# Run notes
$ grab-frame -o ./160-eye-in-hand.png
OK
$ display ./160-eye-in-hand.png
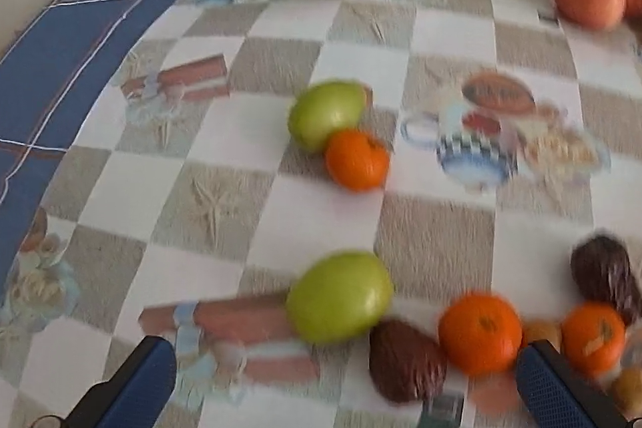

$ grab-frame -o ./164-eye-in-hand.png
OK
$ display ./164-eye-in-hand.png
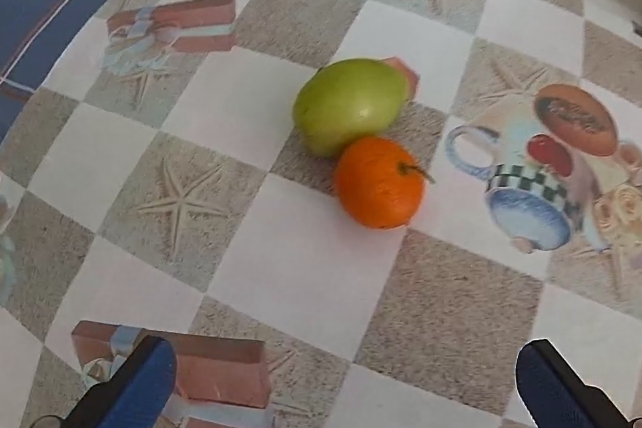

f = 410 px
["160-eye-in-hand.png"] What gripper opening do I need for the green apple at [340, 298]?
The estimated width of the green apple at [340, 298] is 4.9 cm.
